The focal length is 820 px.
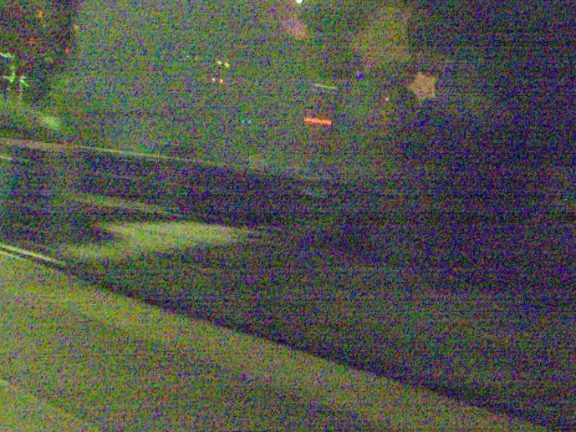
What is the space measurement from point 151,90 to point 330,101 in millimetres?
3203

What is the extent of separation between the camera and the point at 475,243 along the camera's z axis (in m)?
8.30

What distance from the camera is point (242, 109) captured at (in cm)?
1374

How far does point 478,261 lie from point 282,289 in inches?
88.8

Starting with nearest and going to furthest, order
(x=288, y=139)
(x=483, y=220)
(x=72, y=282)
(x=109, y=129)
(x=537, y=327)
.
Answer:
(x=537, y=327)
(x=72, y=282)
(x=483, y=220)
(x=288, y=139)
(x=109, y=129)

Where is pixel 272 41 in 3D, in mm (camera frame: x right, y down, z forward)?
(-206, -2699, 13526)

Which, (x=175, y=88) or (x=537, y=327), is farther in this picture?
(x=175, y=88)

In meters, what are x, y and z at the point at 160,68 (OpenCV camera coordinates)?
(-2.02, -2.34, 14.35)

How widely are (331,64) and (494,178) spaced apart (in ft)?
9.35

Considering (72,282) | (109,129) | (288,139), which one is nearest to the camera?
(72,282)

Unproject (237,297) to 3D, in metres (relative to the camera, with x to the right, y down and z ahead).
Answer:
(-0.39, 0.67, 7.33)

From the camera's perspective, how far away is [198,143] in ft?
46.1

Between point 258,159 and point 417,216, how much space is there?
5.49 meters

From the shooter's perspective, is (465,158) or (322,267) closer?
(465,158)

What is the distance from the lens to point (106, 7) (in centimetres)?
1473

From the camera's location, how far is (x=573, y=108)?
456 inches

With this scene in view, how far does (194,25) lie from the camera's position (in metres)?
14.1

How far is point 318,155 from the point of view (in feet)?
42.1

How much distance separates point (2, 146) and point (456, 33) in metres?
5.22

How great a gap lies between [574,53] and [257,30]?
5113mm

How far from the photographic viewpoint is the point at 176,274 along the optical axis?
7.65m

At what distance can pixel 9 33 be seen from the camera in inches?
769

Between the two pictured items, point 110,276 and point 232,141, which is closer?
point 110,276
